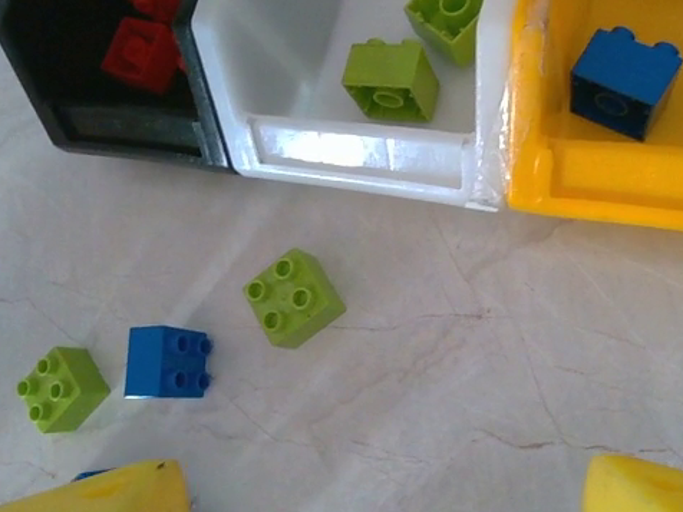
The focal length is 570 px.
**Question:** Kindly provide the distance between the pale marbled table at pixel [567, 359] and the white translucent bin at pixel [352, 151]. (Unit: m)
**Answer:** 0.115

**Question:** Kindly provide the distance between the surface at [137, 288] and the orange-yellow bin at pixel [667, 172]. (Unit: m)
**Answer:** 0.253

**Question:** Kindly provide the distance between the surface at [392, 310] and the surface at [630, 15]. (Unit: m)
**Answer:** 0.156

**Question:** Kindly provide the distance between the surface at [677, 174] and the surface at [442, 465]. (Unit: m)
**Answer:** 0.136

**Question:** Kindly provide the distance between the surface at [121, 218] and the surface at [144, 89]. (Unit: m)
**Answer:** 0.072

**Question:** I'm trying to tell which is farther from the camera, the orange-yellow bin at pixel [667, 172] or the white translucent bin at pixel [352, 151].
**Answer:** white translucent bin

